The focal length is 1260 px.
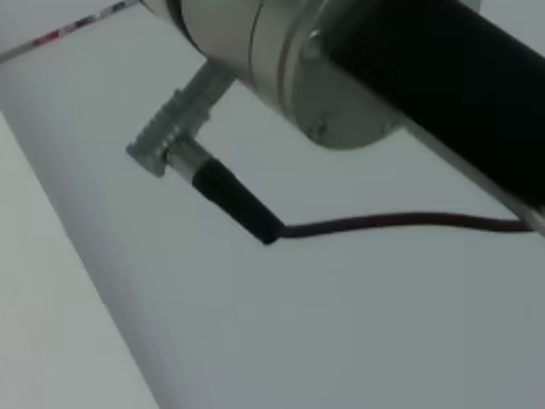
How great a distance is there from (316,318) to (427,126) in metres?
0.544

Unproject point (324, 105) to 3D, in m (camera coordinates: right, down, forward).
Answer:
(0.010, -0.019, 0.245)

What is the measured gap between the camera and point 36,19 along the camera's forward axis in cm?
71.3

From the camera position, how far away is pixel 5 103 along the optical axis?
73.0cm

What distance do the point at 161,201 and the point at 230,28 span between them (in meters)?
0.499

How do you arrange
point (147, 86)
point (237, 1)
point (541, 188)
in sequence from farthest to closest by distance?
point (147, 86)
point (237, 1)
point (541, 188)

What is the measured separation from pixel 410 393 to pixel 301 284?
0.314ft

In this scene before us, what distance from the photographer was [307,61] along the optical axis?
0.774 ft

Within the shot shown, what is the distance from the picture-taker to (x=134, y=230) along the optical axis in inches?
29.57

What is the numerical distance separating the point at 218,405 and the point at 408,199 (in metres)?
0.176

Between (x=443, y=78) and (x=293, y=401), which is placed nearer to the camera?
(x=443, y=78)

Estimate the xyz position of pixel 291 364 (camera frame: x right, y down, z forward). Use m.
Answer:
(0.012, 0.097, 0.771)

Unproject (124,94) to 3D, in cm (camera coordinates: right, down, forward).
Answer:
(-8.4, -6.3, 72.4)

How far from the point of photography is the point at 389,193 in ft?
2.395

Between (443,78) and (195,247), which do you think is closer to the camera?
(443,78)

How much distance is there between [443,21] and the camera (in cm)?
22.5

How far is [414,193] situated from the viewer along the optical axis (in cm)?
72.9

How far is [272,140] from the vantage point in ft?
2.381

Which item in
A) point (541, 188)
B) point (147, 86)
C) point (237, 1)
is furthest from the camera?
point (147, 86)

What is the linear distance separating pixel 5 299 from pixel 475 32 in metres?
0.409

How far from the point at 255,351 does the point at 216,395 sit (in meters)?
0.038

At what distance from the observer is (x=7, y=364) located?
56.6cm
